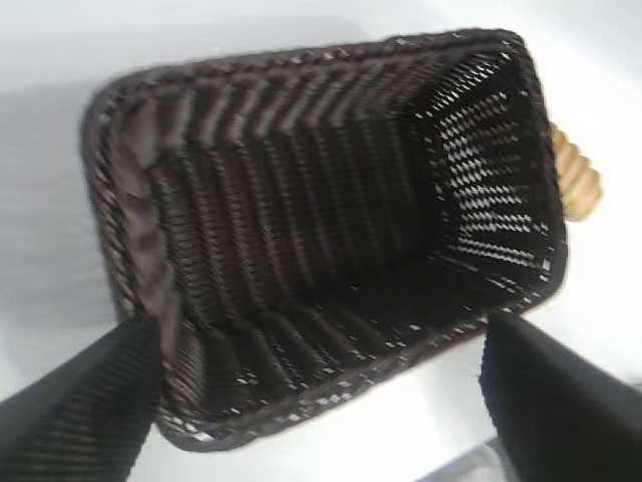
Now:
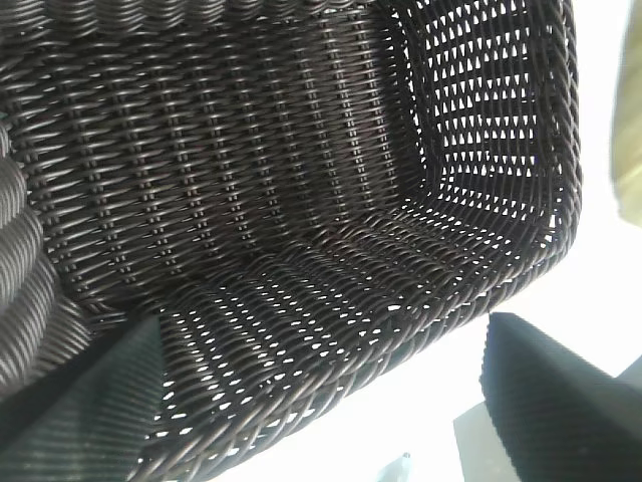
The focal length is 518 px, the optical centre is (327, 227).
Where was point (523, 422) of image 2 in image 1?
on the gripper
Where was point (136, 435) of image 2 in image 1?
on the gripper
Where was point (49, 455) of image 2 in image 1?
on the gripper
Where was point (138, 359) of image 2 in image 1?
on the gripper
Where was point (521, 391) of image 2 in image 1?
on the gripper
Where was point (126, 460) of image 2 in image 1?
on the gripper
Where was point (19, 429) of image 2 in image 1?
on the gripper
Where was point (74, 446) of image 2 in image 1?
on the gripper
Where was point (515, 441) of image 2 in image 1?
on the gripper
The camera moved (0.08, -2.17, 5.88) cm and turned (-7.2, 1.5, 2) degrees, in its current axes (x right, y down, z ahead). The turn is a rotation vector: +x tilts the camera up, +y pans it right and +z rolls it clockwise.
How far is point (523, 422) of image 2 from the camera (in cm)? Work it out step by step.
Match in image 1: it moves with the camera, so can't triangulate
Depth ~ 10.9 cm
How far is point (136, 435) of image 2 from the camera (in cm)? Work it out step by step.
Match in image 1: it moves with the camera, so can't triangulate
Depth ~ 10.4 cm
